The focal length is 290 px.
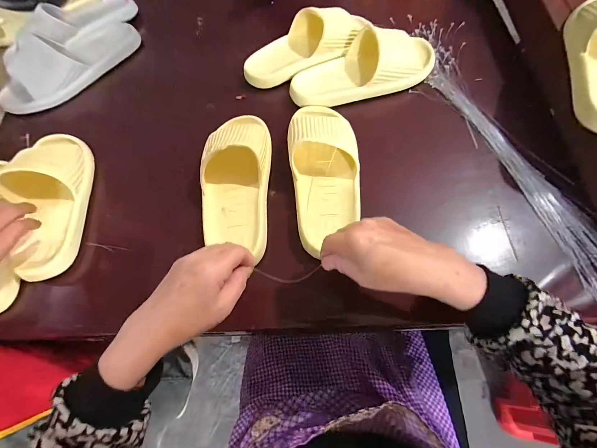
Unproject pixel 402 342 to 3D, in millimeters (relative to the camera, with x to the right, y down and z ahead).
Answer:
(209, 238, 577)

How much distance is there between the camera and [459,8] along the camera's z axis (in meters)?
0.618

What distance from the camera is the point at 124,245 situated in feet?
1.459

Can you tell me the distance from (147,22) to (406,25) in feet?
1.861

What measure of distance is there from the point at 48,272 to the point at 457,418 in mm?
726

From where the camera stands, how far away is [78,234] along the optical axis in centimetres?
42.3

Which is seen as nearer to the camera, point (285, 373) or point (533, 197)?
point (533, 197)

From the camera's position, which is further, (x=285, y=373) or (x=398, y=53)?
(x=285, y=373)

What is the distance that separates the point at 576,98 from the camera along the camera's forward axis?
37.2 cm

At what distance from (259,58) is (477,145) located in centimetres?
41.4

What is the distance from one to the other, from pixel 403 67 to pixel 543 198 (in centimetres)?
29.5

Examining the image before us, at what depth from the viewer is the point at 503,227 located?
0.406m

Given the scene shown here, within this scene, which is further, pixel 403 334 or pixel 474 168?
pixel 403 334

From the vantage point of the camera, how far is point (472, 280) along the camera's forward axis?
0.850 feet

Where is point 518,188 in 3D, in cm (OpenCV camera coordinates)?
(32.0, -5.1, 41.8)

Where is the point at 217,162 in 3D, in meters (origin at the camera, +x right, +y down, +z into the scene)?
(-0.112, -0.085, 0.397)

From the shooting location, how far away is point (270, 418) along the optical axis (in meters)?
0.486

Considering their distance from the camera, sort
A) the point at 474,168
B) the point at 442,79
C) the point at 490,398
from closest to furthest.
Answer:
the point at 474,168
the point at 442,79
the point at 490,398

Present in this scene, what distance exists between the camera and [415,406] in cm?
49.1

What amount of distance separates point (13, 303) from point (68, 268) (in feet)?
0.256

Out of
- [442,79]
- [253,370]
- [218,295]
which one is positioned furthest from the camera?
[253,370]

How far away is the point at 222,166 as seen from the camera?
0.401 metres

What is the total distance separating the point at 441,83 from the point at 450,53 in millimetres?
83
